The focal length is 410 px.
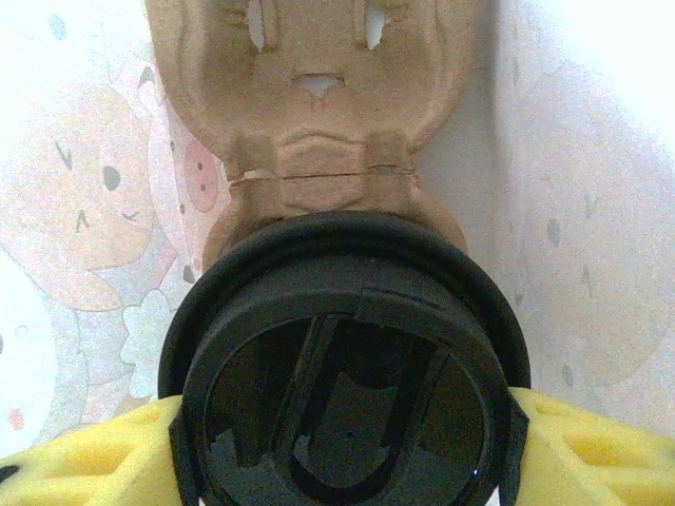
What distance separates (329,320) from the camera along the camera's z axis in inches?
3.15

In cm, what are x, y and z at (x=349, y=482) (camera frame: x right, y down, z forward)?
(0.2, 5.0, 8.9)

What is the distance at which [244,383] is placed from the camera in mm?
83

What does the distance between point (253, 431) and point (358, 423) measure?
0.85 inches

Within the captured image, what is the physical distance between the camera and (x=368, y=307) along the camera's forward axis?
0.079 m

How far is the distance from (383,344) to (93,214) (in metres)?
0.187

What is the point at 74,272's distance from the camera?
22.0 centimetres

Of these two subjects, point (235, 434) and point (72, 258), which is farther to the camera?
point (72, 258)

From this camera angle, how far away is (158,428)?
0.076 m

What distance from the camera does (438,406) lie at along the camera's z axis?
0.084 m

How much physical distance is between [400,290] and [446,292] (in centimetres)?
1.5

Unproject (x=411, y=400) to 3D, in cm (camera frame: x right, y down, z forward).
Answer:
(1.5, 3.0, 8.4)

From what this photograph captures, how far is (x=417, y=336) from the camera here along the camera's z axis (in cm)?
8.0

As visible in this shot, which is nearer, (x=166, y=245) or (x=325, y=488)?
(x=325, y=488)

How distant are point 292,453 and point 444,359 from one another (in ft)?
0.123

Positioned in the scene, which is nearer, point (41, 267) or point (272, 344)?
point (272, 344)

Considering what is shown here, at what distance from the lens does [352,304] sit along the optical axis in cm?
7.9
